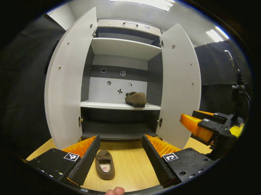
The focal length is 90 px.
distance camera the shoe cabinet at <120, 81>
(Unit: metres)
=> ~0.685 meters
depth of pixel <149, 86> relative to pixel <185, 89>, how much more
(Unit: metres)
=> ~0.383 meters
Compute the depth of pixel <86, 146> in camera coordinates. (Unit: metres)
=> ~0.092 meters
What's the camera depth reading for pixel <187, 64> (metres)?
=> ~0.293 meters
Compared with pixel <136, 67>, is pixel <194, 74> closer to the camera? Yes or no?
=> yes
